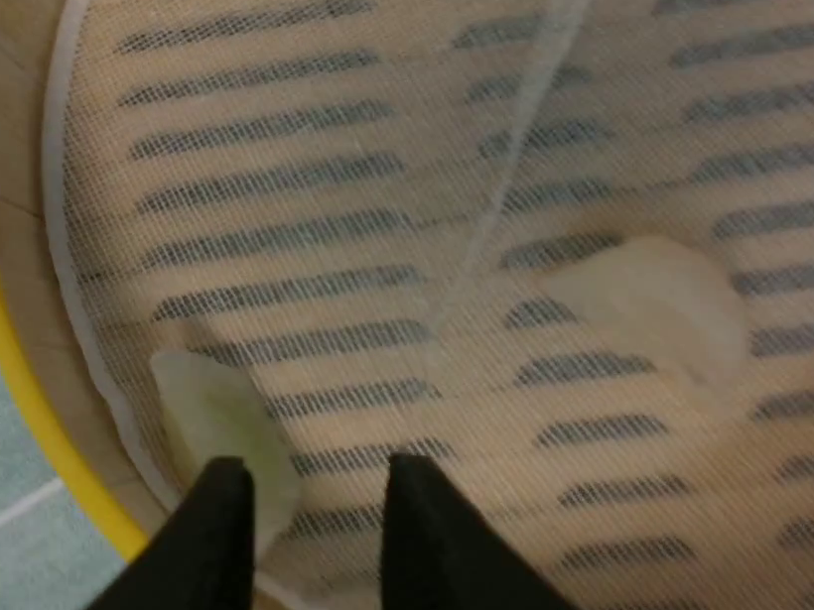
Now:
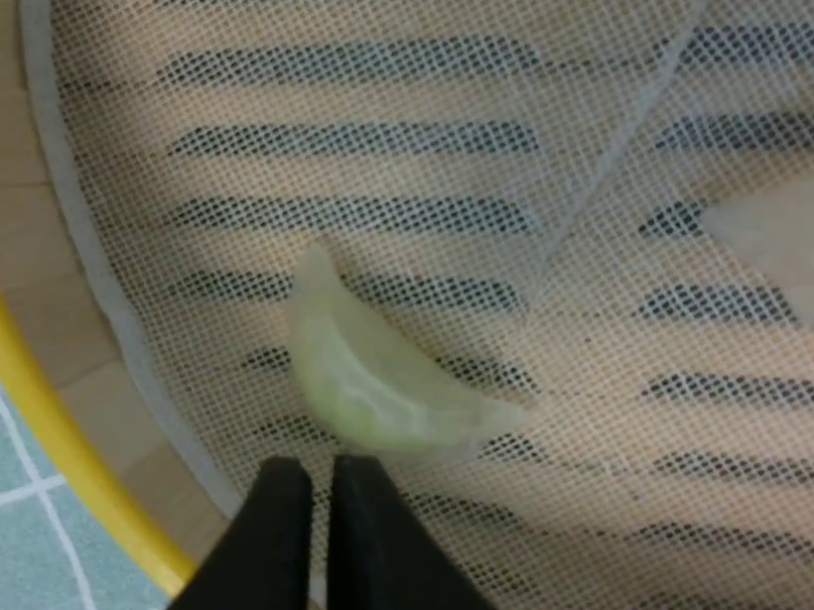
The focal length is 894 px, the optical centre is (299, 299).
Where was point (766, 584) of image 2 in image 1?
[648, 576]
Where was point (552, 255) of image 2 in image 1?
[448, 354]
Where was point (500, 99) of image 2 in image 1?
[394, 252]
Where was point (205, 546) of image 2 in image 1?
on the gripper
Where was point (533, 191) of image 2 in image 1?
[427, 311]
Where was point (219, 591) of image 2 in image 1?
on the gripper
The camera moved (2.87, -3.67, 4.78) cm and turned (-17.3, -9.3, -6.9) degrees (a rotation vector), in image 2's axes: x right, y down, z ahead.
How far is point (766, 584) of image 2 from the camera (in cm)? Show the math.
Same point in image 1: (648, 576)
Lens distortion: small
Corrected for the turn = (648, 576) rotated by (17.3, 9.3, 6.9) degrees = (782, 357)
Shift in y = 357 − 584 = -227 px
Pixels from centre = 357 − 299 = 58 px
Depth = (focal length × move down − pixels from centre × move ahead) / shift = (894 × (-3.67) − 58 × 4.78) / (-227) = (-3280.98 − 277.24) / (-227) = -3558.22 / (-227) = 15.7 cm
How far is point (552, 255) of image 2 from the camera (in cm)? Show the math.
Same point in image 1: (448, 354)
Lens distortion: small
Corrected for the turn = (448, 354) rotated by (17.3, 9.3, 6.9) degrees = (618, 105)
Shift in y = 105 − 255 = -150 px
Pixels from centre = 105 − 299 = -194 px
Depth = (focal length × move down − pixels from centre × move ahead) / shift = (894 × (-3.67) − (-194) × 4.78) / (-150) = (-3280.98 − (-927.32)) / (-150) = -2353.66 / (-150) = 15.7 cm
